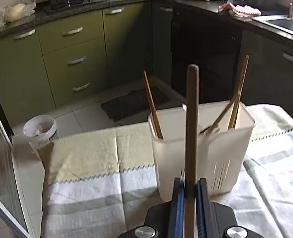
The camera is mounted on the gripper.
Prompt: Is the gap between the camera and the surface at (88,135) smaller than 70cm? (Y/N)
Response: Y

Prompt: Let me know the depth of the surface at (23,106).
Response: 164.5cm

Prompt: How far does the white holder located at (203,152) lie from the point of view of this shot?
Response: 32.1cm

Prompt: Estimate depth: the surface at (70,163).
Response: 49.0cm

